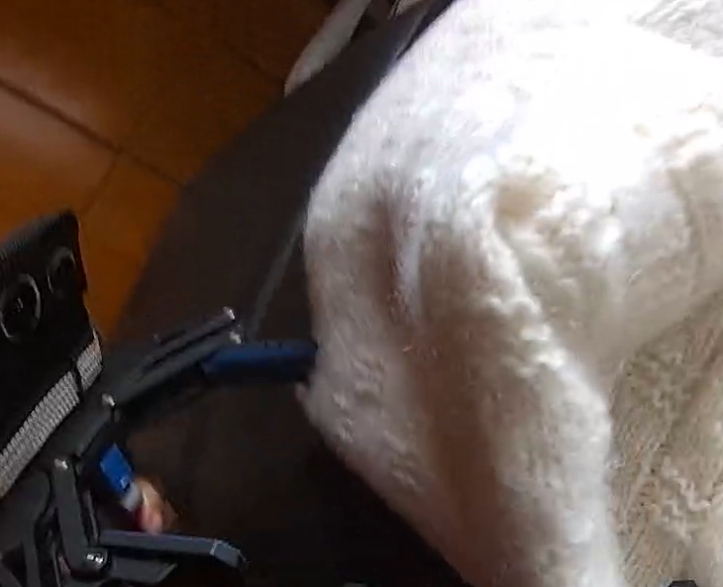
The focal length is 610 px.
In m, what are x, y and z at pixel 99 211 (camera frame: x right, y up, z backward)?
(-0.609, 0.211, -1.312)

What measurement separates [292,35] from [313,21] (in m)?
0.086

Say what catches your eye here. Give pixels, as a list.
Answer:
- sweater (679, 253)

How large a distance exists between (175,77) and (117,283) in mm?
518

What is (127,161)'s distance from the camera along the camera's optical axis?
1.353 metres

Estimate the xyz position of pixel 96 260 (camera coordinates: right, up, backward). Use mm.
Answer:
(-610, 100, -1306)

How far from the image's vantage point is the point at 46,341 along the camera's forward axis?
0.214 metres

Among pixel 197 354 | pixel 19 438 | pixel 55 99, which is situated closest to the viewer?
pixel 19 438

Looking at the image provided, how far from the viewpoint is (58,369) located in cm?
22.2

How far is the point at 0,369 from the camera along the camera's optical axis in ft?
0.628

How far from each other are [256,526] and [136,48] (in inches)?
53.55

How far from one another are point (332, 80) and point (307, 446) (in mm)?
548

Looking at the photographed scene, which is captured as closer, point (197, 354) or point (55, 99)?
point (197, 354)

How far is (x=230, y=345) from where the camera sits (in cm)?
27.3

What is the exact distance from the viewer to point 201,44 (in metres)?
1.456

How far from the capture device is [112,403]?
0.785ft

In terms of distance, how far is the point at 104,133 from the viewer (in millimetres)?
1324
